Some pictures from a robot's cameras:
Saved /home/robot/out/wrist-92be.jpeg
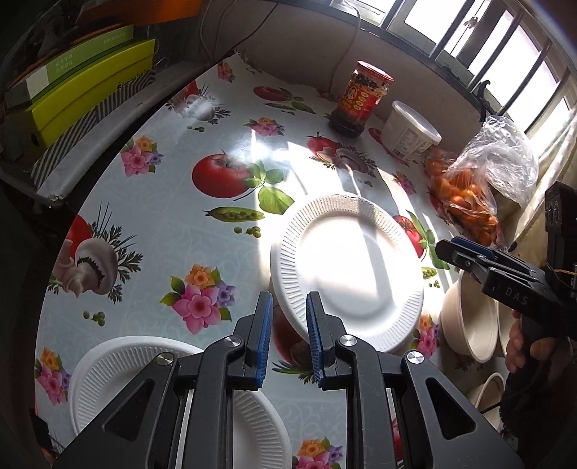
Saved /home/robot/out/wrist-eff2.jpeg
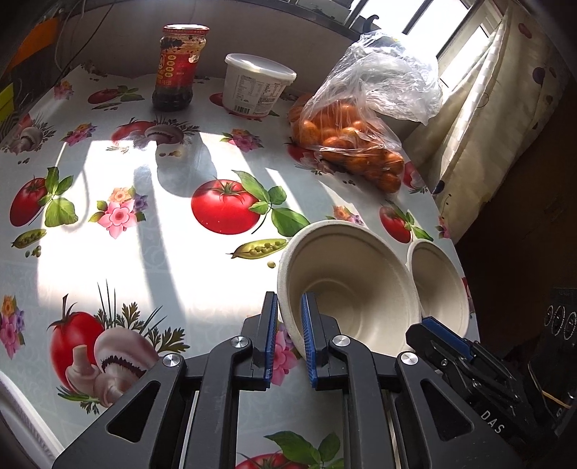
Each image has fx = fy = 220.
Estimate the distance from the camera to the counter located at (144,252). 153 mm.
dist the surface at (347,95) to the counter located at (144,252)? 326 mm.
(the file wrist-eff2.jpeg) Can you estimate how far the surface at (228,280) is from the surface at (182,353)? 68 mm.
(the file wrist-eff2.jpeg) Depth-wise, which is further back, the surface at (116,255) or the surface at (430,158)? The surface at (430,158).
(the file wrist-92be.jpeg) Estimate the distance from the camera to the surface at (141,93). 282 mm.
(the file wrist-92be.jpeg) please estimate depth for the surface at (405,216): 291 mm.
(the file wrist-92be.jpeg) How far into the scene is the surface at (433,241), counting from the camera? 289 mm.
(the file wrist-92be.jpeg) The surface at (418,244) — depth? 274 mm.
